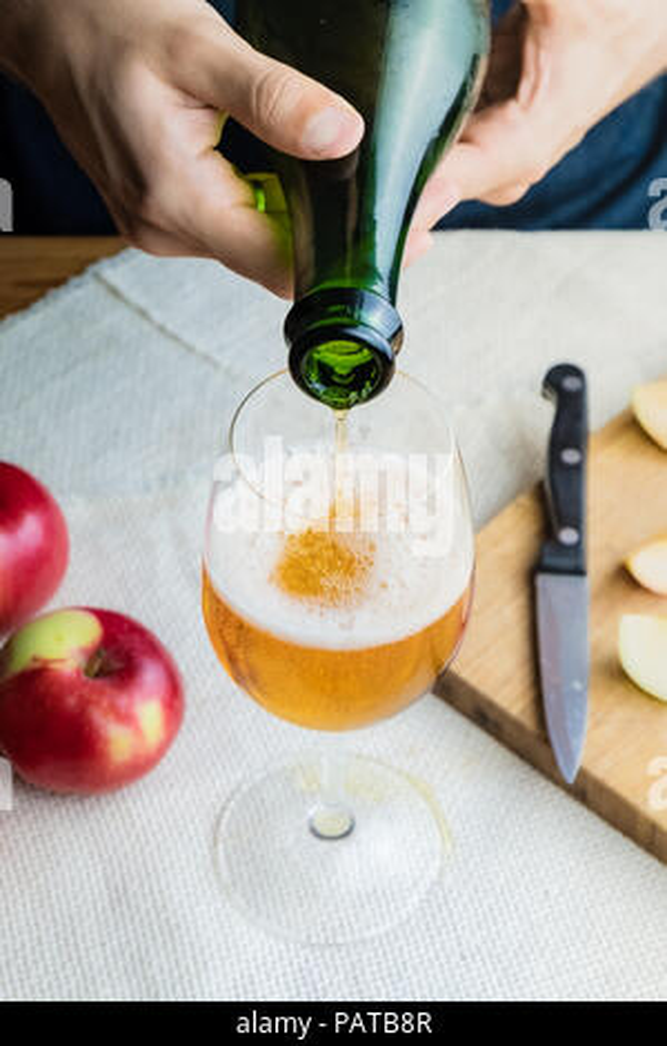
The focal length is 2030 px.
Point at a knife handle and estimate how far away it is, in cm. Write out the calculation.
Pixel: (568, 472)
Endpoints: (565, 573), (568, 363)
Span in pixels = √((568 - 565)² + (573 - 363)²) = 210 px
Real span ≈ 7.9 cm
Depth = focal length · real span / span in pixels = 2030 · 7.9 / 210 = 76.4 cm
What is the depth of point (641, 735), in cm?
68.9
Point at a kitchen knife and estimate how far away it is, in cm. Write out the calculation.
Pixel: (563, 573)
Endpoints: (568, 363), (568, 782)
Span in pixels = 782 - 363 = 419 px
Real span ≈ 15.0 cm
Depth = focal length · real span / span in pixels = 2030 · 15.0 / 419 = 72.7 cm
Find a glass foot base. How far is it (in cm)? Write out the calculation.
Pixel: (330, 851)
Endpoints: (216, 862), (445, 840)
Span in pixels = √((445 - 216)² + (862 - 840)²) = 230 px
Real span ≈ 7.8 cm
Depth = focal length · real span / span in pixels = 2030 · 7.8 / 230 = 68.8 cm
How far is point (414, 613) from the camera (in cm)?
61.3
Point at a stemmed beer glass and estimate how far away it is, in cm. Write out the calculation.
Pixel: (336, 644)
Endpoints: (323, 942), (341, 417)
Span in pixels = √((341 - 323)² + (942 - 417)²) = 525 px
Real span ≈ 16.2 cm
Depth = focal length · real span / span in pixels = 2030 · 16.2 / 525 = 62.6 cm
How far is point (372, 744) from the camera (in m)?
0.715
